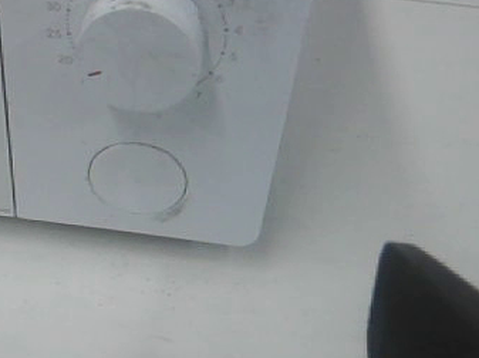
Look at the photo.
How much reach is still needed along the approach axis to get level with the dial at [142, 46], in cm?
9.1 centimetres

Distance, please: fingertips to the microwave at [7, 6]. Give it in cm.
12.5 centimetres

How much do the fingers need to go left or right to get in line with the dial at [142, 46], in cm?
left: 0.4 centimetres

